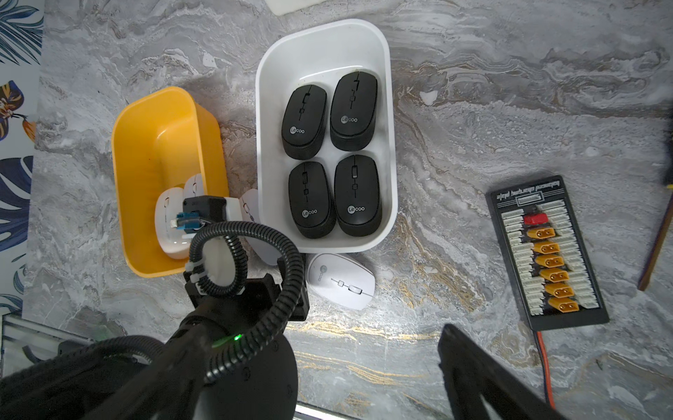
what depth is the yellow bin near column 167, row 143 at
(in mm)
Depth: 410 millimetres.

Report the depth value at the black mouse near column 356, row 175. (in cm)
Its depth is about 29.4 centimetres.

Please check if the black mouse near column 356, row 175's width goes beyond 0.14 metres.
no

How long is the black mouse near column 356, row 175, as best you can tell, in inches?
It comes to about 3.8 inches.

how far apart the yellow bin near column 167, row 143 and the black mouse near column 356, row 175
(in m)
Looks like 0.341 metres.

